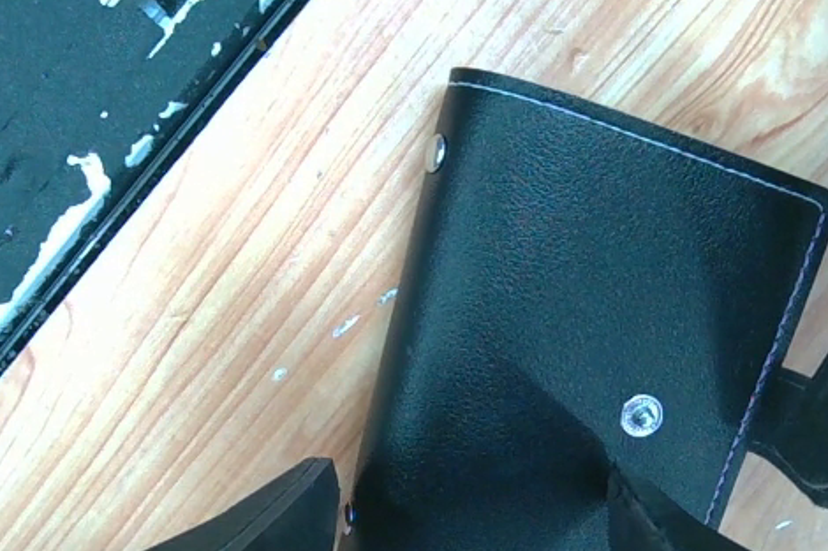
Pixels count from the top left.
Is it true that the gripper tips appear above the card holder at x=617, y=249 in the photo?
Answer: No.
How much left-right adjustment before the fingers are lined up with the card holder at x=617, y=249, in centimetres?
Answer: 2.8 cm right, more or less.
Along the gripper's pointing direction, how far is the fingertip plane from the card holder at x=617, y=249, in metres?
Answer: About 0.026 m along the axis.
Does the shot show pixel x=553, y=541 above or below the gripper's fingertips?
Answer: Pixel x=553, y=541 appears below the gripper's fingertips in the shot.
